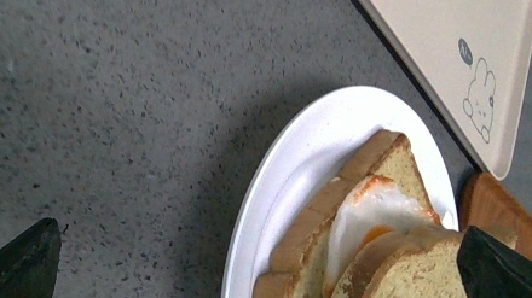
How far would my fingertips travel in a straight line to get to the plate located at 242,253 in m?

0.100

how far is the fried egg located at 369,216 off the gripper centerline, left or right in m?

right 0.074

What's the approach-axis offset to the fried egg located at 369,216 from the fingertips in m?

0.123

